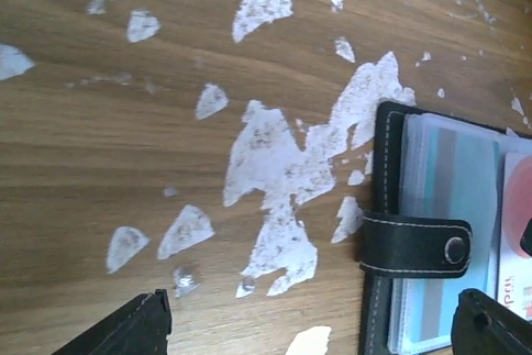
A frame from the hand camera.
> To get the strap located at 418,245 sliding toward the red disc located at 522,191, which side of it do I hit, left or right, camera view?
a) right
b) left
b
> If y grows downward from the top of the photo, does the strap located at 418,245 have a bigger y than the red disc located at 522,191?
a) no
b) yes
b
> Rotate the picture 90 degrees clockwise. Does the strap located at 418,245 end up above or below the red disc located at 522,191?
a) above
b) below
a
